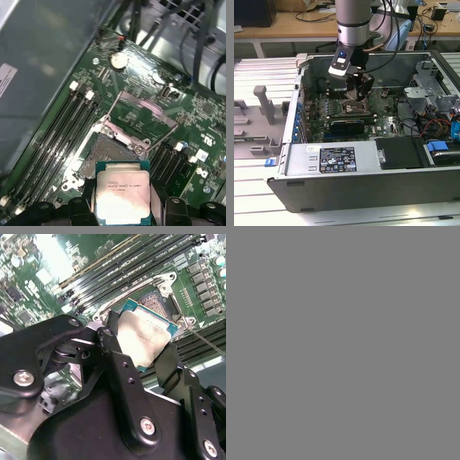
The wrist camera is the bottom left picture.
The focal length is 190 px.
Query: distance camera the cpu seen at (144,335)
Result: 0.145m
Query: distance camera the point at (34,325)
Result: 0.092m
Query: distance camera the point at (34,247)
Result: 0.188m
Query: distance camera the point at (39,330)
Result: 0.090m
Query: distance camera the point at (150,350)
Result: 0.152m
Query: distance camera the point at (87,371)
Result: 0.113m
